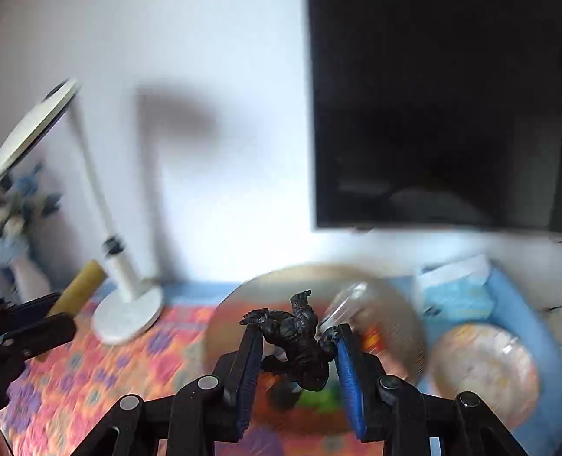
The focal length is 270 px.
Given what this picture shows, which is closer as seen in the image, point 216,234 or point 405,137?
point 405,137

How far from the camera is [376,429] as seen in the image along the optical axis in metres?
0.057

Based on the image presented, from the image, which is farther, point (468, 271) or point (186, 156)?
point (186, 156)

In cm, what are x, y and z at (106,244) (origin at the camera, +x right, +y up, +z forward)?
(-31.2, -1.8, 40.4)

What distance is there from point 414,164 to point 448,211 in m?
0.086

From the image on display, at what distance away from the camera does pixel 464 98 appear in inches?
9.73

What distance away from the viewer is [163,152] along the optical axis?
41.6 centimetres

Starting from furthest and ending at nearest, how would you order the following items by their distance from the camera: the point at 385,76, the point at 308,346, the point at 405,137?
the point at 405,137 → the point at 385,76 → the point at 308,346

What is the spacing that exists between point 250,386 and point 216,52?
1.399ft

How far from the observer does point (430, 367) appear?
0.272 m

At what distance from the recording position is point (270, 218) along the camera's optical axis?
1.500ft

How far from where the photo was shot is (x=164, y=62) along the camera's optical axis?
13.61 inches

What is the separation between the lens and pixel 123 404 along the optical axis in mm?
59

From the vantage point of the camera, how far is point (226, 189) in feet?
1.442

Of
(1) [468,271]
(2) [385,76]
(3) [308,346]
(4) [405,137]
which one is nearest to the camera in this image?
(3) [308,346]

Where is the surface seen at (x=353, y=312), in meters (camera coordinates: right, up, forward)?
(0.104, -0.120, 0.360)

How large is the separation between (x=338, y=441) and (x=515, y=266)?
55.9 centimetres

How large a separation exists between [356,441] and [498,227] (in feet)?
1.190

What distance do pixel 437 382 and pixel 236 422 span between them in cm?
33.0

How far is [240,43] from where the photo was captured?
330mm

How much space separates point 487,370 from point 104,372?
0.590 metres

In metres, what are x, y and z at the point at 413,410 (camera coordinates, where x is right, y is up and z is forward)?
(0.038, -0.051, 0.056)

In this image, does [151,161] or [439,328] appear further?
[151,161]
